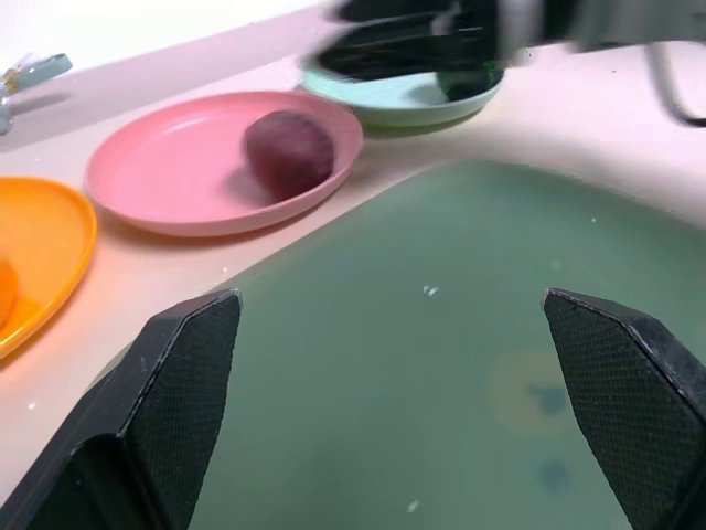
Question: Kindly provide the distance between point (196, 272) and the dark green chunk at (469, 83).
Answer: 27.5 centimeters

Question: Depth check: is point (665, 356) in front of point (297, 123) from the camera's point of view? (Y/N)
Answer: Y

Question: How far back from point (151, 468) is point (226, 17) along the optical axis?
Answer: 60.9 centimeters

